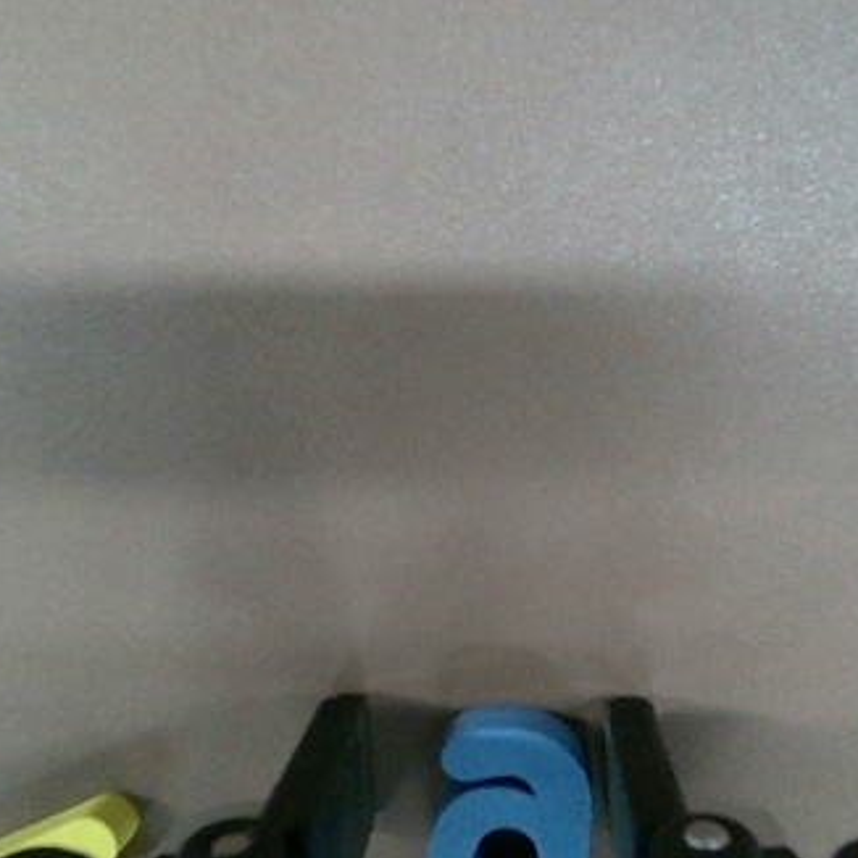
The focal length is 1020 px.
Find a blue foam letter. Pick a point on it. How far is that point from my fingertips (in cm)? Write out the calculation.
Where the fingertips would meet: pixel (486, 748), depth ≈ 16.4 cm
Blue foam letter: pixel (514, 827), depth ≈ 14.8 cm
Ahead = object depth − fingertip depth = 14.8 − 16.4 = -1.6 cm
Right of the fingertips ≈ 0.5 cm
Down from the fingertips ≈ 0.6 cm
Distance = √(ahead² + right² + down²) = √((-1.6)² + 0.5² + 0.6²) = 1.8 cm
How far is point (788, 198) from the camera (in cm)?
14.6
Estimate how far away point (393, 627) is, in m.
0.154
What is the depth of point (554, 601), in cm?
15.3
